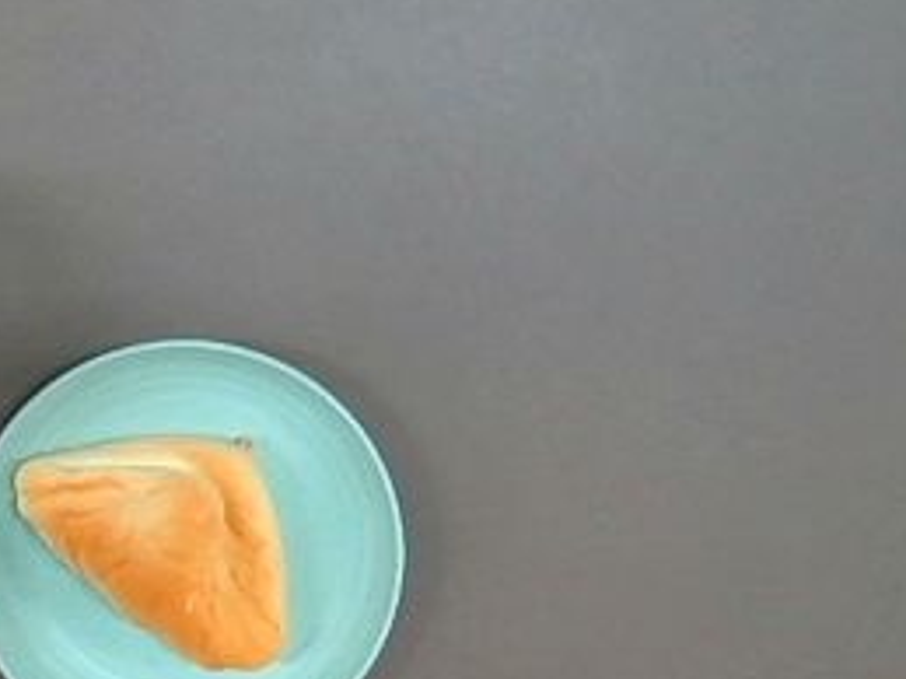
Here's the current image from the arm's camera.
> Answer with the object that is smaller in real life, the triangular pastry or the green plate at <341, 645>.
The triangular pastry.
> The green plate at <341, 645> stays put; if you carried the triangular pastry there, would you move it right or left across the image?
Right.
